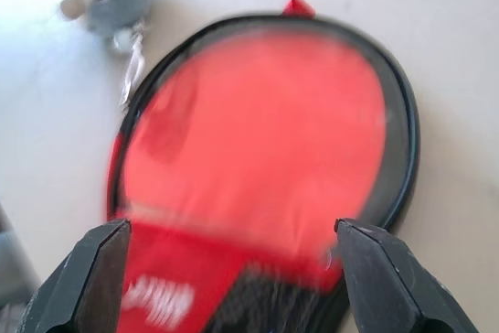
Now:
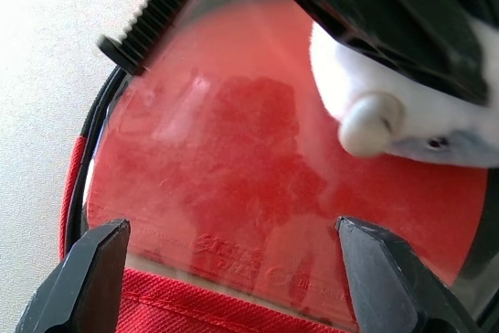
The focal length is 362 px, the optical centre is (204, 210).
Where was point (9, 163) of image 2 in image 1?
[67, 154]
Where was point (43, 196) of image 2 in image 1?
[92, 177]
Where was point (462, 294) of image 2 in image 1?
hidden
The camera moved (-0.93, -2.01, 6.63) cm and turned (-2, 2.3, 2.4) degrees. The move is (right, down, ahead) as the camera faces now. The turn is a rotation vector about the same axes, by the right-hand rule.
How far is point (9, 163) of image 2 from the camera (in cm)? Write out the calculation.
Match in image 1: (67, 154)
Lens distortion: small
With the camera's turn undone = (67, 154) rotated by (2, -2.3, -2.4) degrees = (47, 146)
Parallax in x = 47 - 9 = 38 px
Pixels from centre = 47 - 204 = -157 px
Depth = (focal length * move right - pixels from centre * move ahead) / parallax = (362 * (-0.93) - (-157) * 6.63) / 38 = (-336.66 - (-1040.91)) / 38 = 704.25 / 38 = 18.5 cm
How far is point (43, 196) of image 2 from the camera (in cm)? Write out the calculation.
Match in image 1: (92, 177)
Lens distortion: small
With the camera's turn undone = (92, 177) rotated by (2, -2.3, -2.4) degrees = (74, 169)
Parallax in x = 74 - 43 = 31 px
Pixels from centre = 74 - 204 = -130 px
Depth = (focal length * move right - pixels from centre * move ahead) / parallax = (362 * (-0.93) - (-130) * 6.63) / 31 = (-336.66 - (-861.9)) / 31 = 525.24 / 31 = 16.9 cm
